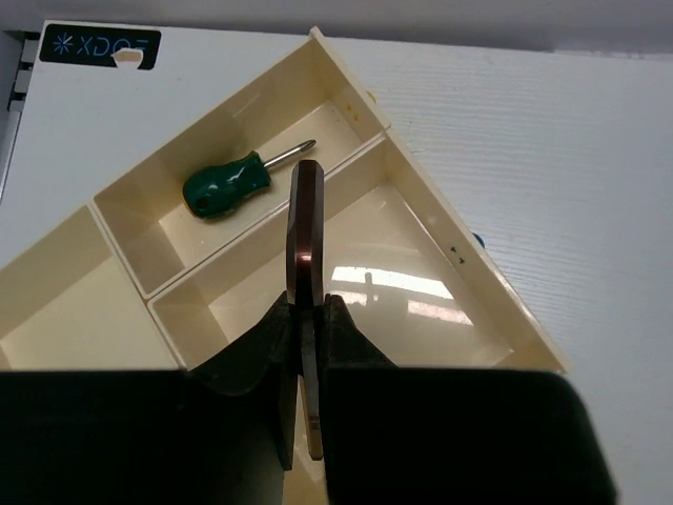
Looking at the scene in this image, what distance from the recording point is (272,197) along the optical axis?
0.983 ft

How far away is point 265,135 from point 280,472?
0.838 ft

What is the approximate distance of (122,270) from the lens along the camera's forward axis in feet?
0.776

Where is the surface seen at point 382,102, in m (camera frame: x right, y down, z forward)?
(0.039, -0.112, 0.299)

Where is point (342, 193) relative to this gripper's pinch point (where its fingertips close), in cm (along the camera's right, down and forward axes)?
(1.4, -5.7, 11.0)

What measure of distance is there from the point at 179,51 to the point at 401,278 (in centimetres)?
25.3

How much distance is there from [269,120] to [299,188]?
0.191 m

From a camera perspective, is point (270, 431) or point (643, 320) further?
point (643, 320)

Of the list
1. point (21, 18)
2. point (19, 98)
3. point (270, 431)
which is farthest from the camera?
point (19, 98)

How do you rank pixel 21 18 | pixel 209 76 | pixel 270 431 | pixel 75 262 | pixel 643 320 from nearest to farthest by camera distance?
pixel 270 431 < pixel 643 320 < pixel 75 262 < pixel 209 76 < pixel 21 18

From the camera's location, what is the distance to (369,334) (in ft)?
0.913

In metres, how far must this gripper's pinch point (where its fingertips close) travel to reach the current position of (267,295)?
0.148

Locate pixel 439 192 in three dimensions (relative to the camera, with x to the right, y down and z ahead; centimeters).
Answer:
(5.6, -3.3, 20.9)

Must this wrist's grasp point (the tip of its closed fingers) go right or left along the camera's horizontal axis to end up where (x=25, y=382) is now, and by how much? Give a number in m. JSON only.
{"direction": "left", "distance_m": 0.020}

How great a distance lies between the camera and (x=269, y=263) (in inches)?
11.60

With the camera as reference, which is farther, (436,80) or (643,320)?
(436,80)

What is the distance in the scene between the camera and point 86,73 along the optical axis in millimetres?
343

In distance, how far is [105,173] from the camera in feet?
1.079

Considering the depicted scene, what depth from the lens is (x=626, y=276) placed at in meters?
0.259

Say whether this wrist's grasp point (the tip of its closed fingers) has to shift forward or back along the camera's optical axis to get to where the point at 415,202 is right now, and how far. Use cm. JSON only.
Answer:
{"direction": "forward", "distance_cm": 10.9}

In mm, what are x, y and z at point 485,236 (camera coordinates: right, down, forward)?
(105, -14, 276)

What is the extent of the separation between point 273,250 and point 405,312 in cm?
9.8

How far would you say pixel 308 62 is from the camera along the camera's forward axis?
25.2 cm

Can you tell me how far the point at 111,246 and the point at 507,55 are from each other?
0.954 feet

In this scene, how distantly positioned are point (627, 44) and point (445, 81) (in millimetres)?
120

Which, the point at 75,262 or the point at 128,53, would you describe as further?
the point at 128,53

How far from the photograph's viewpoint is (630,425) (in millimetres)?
249
